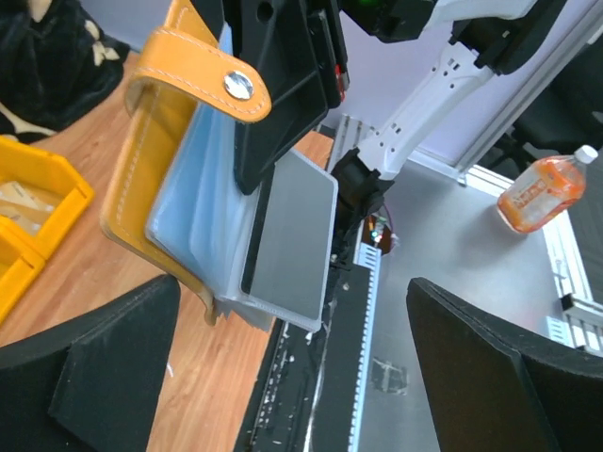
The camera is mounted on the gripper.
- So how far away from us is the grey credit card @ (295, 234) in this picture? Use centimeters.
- Maybe 20.8 centimeters.
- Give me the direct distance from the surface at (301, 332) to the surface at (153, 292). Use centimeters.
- The distance is about 46.9 centimeters.
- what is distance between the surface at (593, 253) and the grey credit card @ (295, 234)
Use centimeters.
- Looks like 284.5 centimeters.
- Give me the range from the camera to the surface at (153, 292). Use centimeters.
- The camera is 12.2 centimeters from the surface at (153, 292).
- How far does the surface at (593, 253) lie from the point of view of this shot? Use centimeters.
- It's about 244.5 centimeters away.
